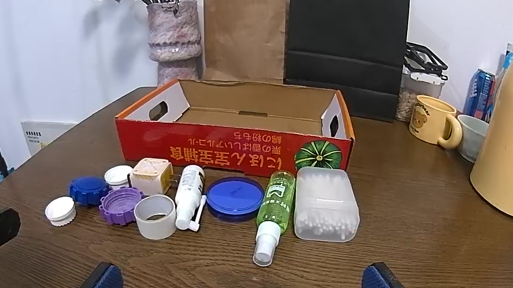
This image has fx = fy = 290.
**Question:** To push the mug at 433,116 toward the blue round lid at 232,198, which side of the mug does my hand go on, left or right, from the camera's view?
1) right 2) left
**Answer:** 1

**Question:** In an unmirrored copy of the camera image, which side of the green bottle at 274,213 would the mug appear on: right or left?
1) left 2) right
**Answer:** 2

**Question:** To get the mug sharp after focusing on the green bottle at 274,213, would the focus have to move closer in?
1) no 2) yes
**Answer:** 1

**Question:** With a depth crop keeping only points closer than some threshold, which of the blue round lid or the mug could be kept while the other is removed?
1) the blue round lid 2) the mug
**Answer:** 1

